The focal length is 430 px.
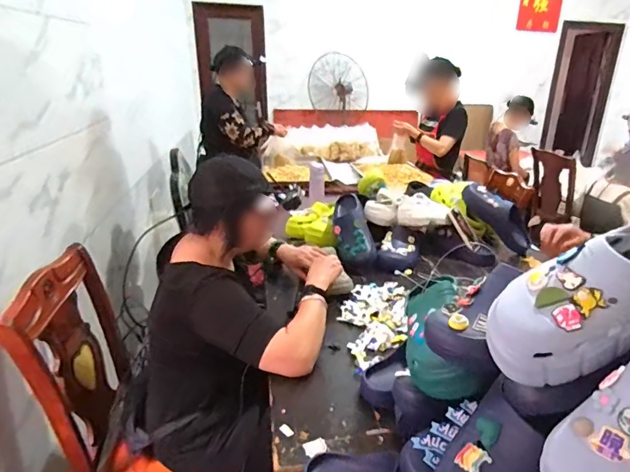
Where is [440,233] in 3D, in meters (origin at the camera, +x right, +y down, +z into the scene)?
(0.444, -0.008, 1.474)

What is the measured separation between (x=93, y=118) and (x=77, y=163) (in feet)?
0.980

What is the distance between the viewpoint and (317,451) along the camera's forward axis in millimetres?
722

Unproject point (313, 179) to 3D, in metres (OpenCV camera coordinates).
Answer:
(0.003, -0.235, 1.782)

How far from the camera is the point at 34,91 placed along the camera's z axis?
1.423m

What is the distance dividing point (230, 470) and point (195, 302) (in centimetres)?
43.2

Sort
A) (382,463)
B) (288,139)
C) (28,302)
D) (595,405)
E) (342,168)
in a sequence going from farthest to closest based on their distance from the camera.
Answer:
1. (288,139)
2. (342,168)
3. (28,302)
4. (382,463)
5. (595,405)

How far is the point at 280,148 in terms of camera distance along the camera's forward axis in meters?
2.748

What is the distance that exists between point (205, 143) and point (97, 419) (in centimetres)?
139.1

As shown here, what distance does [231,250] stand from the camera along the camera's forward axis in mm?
1049

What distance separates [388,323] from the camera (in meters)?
1.040

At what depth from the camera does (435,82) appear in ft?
6.962

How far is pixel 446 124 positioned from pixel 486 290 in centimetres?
183.9

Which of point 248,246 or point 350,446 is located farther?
point 248,246

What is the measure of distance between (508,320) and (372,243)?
908mm

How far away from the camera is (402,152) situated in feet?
7.781

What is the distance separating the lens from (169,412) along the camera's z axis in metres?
1.149

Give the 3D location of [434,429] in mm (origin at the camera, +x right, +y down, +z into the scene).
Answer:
(168, 269, 587)

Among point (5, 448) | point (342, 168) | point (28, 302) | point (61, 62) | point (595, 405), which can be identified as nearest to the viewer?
point (595, 405)

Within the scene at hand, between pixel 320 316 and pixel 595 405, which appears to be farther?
pixel 320 316

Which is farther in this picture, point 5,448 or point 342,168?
point 342,168

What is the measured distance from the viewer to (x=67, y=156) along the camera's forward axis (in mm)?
1648

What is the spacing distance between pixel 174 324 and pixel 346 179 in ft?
4.898
